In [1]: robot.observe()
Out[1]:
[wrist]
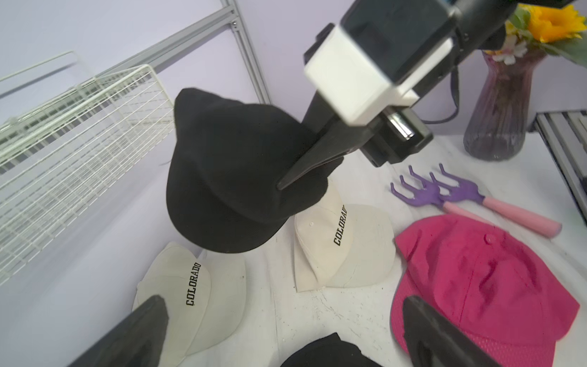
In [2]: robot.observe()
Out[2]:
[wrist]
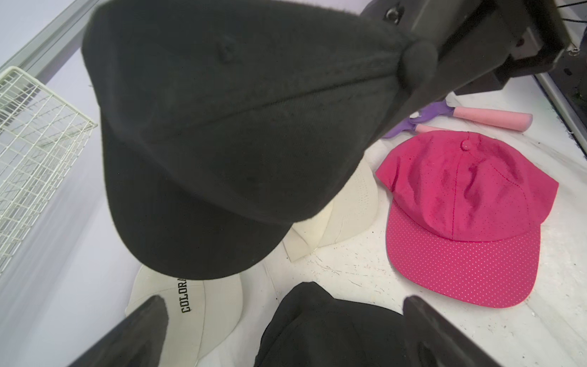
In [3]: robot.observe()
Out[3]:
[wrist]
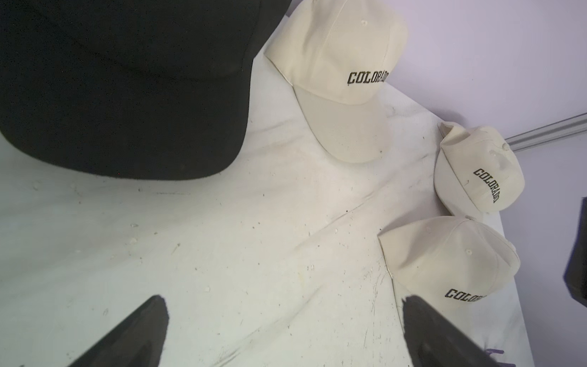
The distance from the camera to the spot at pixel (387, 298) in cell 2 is 356 mm.
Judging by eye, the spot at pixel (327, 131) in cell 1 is 169 mm from the camera.
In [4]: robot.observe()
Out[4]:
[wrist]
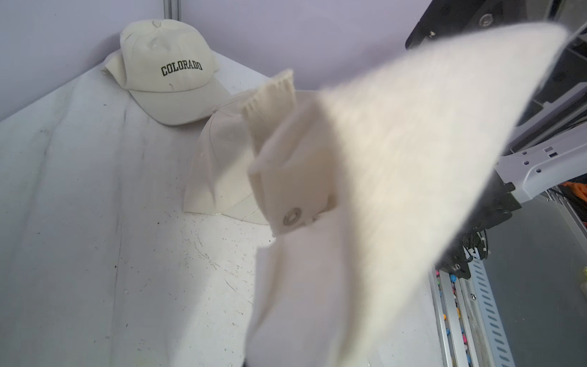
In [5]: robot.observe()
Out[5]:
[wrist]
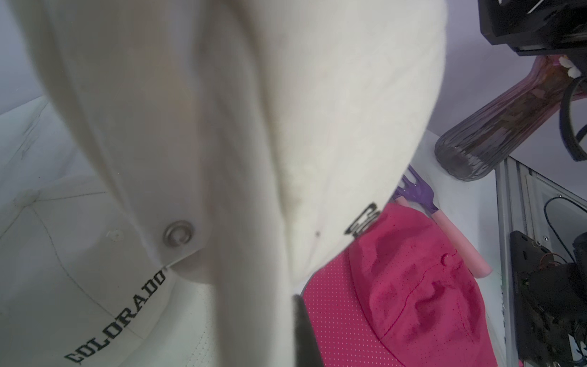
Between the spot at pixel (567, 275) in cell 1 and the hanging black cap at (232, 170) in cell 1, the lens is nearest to the hanging black cap at (232, 170) in cell 1.
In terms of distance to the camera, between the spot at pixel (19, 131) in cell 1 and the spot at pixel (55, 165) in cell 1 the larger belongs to the spot at pixel (55, 165) in cell 1.
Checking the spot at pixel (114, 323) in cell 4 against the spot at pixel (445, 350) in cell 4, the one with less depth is the spot at pixel (114, 323) in cell 4.
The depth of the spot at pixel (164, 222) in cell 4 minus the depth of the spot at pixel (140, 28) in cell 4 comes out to -103 mm.
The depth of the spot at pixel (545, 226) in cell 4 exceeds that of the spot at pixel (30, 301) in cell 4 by 429 mm.
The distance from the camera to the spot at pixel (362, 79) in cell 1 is 87 mm.
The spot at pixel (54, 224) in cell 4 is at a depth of 280 mm.
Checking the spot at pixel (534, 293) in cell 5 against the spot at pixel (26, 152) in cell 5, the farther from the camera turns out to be the spot at pixel (534, 293) in cell 5.
